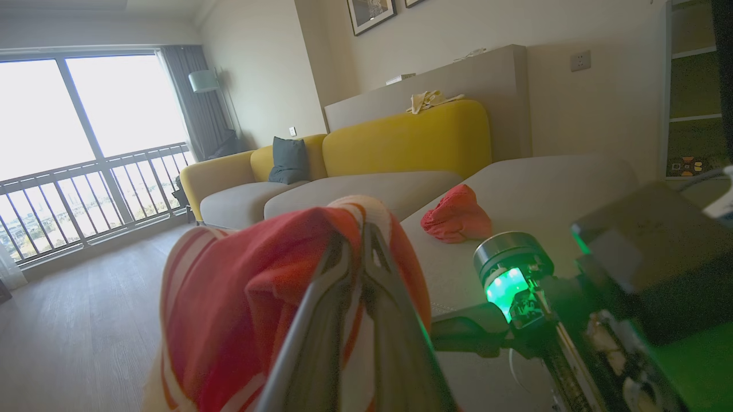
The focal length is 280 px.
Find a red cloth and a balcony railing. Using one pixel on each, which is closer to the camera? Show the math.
Red cloth: pixel (456, 222), depth ≈ 60.8 cm
Balcony railing: pixel (70, 205), depth ≈ 254.3 cm
Comparison: 60.8 < 254.3
Closer: red cloth
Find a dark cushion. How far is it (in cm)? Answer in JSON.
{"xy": [291, 170], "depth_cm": 206.7}
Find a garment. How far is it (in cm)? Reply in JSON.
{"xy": [428, 99], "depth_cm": 148.2}
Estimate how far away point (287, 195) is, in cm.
162.9
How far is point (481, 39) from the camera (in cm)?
158.3
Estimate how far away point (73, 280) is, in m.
2.102
